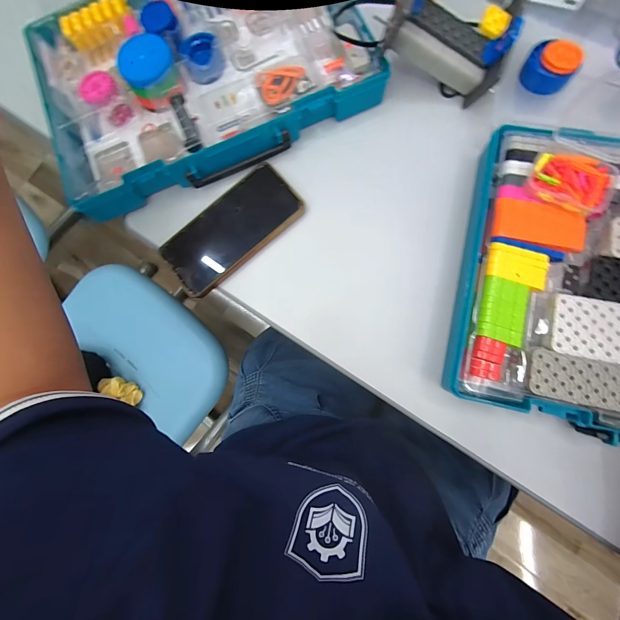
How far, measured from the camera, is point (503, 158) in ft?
0.911

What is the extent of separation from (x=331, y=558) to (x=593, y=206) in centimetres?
33.4

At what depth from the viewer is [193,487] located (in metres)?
0.182

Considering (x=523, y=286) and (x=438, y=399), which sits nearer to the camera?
(x=523, y=286)

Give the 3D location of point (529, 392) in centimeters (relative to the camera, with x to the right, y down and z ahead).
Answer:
(18.4, 6.9, 24.8)

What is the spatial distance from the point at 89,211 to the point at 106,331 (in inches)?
15.10

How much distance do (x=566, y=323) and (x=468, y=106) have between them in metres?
0.248

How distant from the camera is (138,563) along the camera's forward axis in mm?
126

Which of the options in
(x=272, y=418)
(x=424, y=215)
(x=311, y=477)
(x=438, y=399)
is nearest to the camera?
(x=311, y=477)

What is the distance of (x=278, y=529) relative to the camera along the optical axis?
183 millimetres

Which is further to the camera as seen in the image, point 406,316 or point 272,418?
point 272,418

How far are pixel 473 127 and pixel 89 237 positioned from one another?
116.7 cm

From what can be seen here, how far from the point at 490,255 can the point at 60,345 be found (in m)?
0.387

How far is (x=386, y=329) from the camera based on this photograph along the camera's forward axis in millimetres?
319

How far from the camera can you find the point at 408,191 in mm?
333

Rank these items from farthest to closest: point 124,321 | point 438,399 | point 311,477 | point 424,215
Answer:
point 124,321 → point 424,215 → point 438,399 → point 311,477

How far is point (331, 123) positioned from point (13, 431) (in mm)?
393

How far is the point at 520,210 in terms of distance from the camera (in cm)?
26.9

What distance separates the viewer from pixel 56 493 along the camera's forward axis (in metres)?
0.164

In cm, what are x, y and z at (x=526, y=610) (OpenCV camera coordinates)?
(14.4, 20.0, 19.8)

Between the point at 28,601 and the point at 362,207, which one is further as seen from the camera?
the point at 362,207

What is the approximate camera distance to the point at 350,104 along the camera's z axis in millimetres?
321

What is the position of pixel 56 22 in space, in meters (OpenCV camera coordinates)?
(-0.281, -0.319, 0.330)
